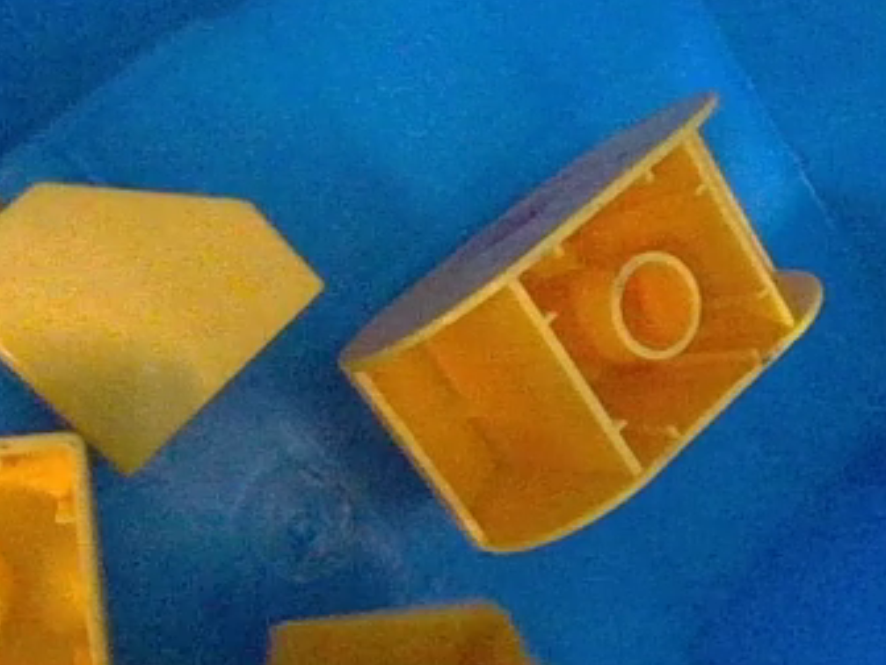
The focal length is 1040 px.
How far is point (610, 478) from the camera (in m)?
0.129
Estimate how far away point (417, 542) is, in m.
0.161
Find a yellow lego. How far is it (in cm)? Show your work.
Position in the image: (125, 302)
Endpoints: (31, 188), (225, 382)
Apparent span = sqrt((225 - 31)^2 + (382 - 188)^2) = 274 px
Actual span: about 2.8 cm
Distance from the camera = focal length * actual span / apparent span = 1040 * 2.8 / 274 = 10.6 cm
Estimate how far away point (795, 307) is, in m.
0.137
